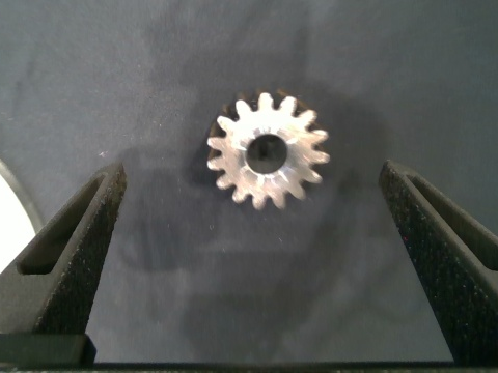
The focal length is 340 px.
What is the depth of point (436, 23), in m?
0.12
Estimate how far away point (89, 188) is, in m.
0.11
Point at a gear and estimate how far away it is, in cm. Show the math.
Position in the image: (269, 156)
Edge pixels: (268, 94), (268, 197)
Apparent span = 197 - 94 = 103 px
Actual span: about 4.2 cm
Distance = focal length * actual span / apparent span = 340 * 4.2 / 103 = 13.9 cm
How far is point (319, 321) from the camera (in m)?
0.18
